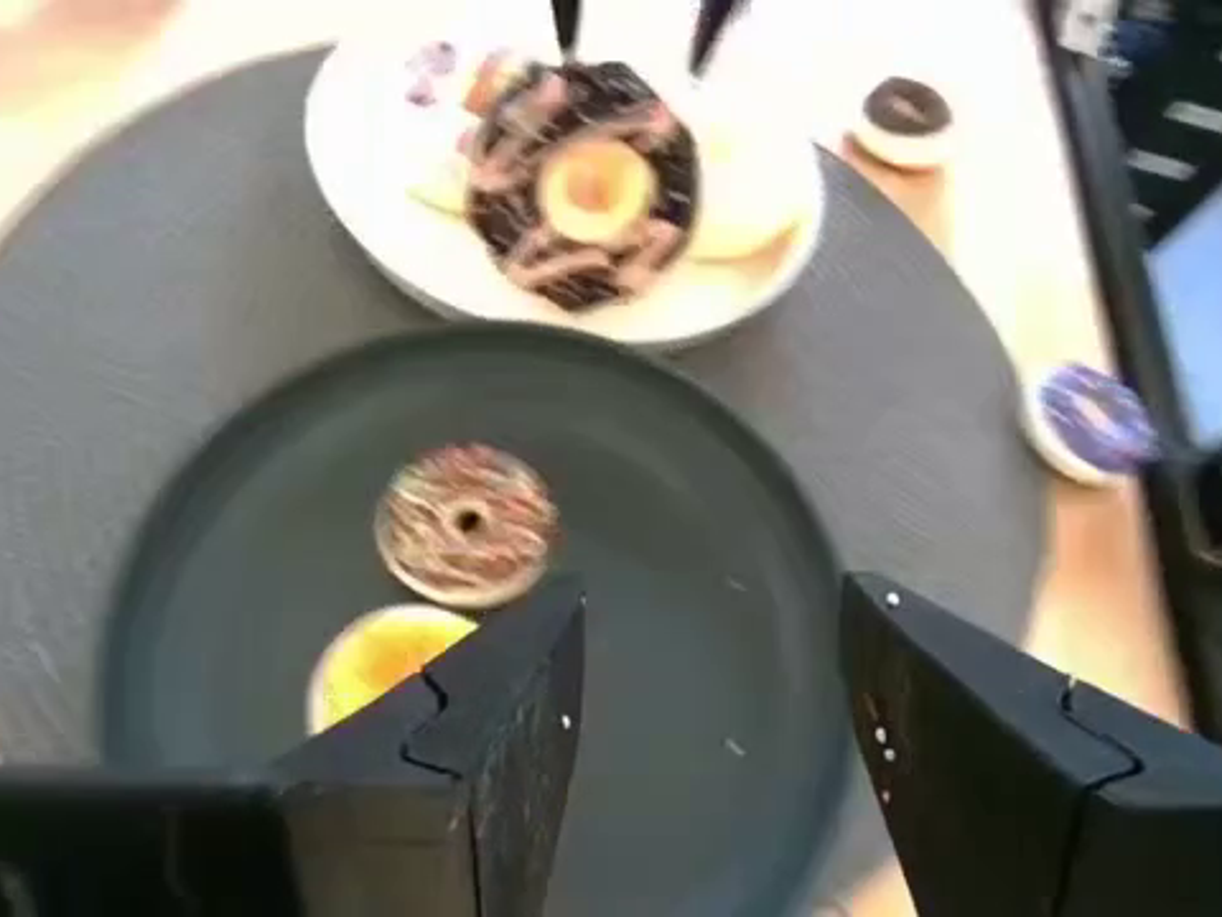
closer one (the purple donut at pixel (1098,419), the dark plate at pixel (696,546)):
the dark plate
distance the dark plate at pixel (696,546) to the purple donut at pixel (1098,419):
17cm
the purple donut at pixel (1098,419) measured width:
4cm
